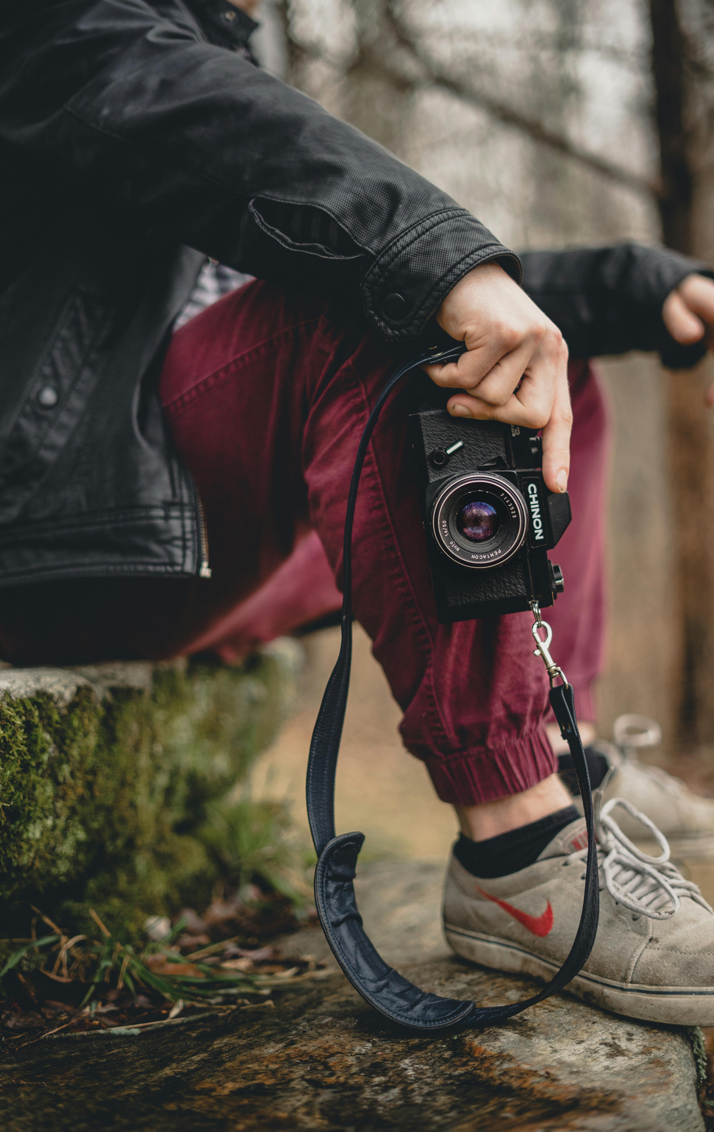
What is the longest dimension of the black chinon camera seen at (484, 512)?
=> 146mm
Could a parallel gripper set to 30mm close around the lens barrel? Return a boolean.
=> False
